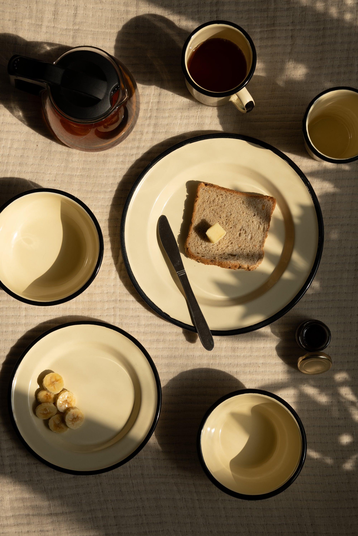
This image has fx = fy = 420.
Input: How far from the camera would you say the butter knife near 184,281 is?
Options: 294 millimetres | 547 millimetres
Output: 547 millimetres
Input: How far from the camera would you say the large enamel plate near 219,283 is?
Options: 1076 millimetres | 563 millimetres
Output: 563 millimetres
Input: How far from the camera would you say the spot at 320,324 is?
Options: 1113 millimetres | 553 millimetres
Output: 553 millimetres
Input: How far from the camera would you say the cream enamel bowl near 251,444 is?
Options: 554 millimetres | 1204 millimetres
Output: 554 millimetres
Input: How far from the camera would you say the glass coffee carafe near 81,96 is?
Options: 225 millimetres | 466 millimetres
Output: 466 millimetres
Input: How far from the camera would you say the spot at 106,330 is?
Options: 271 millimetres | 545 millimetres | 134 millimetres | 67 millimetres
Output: 545 millimetres
